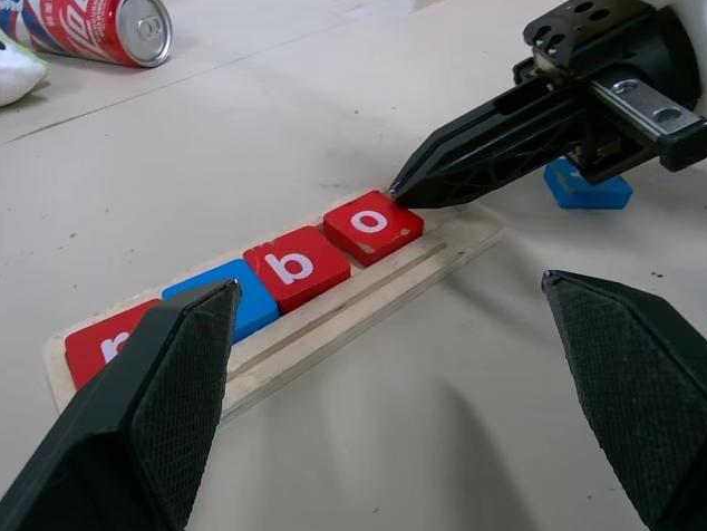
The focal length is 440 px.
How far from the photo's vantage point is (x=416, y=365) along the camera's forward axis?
13.8 cm

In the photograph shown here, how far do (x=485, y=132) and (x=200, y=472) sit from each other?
5.46 inches

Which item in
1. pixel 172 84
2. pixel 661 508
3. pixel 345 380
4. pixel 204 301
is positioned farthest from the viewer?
pixel 172 84

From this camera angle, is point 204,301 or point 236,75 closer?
point 204,301

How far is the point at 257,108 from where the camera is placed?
0.273 m

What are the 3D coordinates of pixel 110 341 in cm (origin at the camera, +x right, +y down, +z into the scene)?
(-7.4, 2.3, 13.4)

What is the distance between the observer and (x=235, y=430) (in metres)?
0.121

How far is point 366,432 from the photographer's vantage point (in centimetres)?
12.1

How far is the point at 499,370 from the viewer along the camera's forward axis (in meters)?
0.136

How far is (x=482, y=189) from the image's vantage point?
0.563 feet

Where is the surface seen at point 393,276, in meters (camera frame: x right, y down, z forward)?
(0.015, 0.004, 0.163)

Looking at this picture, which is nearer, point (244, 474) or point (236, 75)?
point (244, 474)

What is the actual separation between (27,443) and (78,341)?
0.100 feet

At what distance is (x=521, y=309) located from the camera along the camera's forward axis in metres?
0.154

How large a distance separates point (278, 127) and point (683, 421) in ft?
0.776

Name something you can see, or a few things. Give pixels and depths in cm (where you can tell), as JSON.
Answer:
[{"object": "blue block", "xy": [588, 187]}, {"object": "soda can", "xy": [104, 22], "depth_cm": 29.7}]

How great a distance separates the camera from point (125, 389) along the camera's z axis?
2.42 inches

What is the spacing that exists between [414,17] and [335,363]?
40.0 cm
